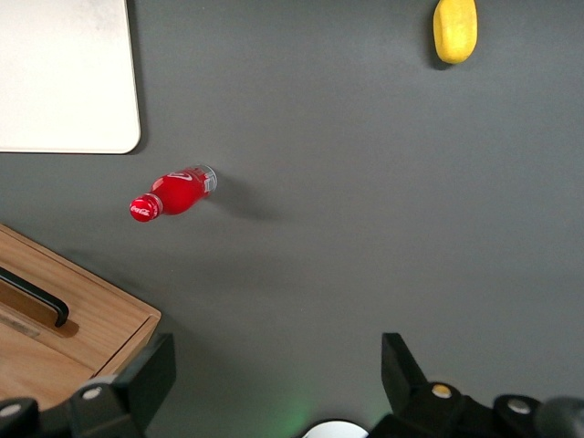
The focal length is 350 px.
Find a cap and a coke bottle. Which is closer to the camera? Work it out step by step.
Cap: pixel (144, 207), depth: about 37.1 cm
Coke bottle: pixel (173, 193), depth: about 41.6 cm
Compare the depths: 37.1 < 41.6
Answer: cap
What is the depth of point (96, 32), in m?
0.490
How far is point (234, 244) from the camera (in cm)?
56.8
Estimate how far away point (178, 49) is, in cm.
49.1
